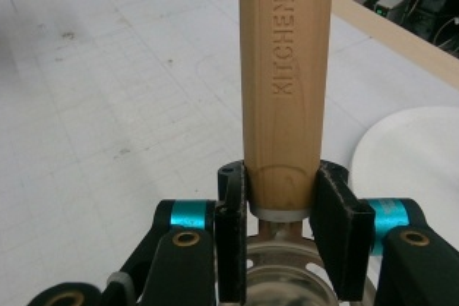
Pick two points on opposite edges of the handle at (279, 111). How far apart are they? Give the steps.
Real span ≈ 2.4 cm
Opposite edges: (243, 111), (323, 111)
Span in pixels = 323 − 243 = 80 px
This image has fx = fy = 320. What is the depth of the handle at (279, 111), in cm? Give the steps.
Depth = focal length × real span / span in pixels = 320 × 2.4 / 80 = 9.6 cm
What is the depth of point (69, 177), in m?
0.279
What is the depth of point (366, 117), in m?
0.317
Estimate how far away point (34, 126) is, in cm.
32.0
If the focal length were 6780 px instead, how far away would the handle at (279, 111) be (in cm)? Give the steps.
Depth = focal length × real span / span in pixels = 6780 × 2.4 / 80 = 203.4 cm
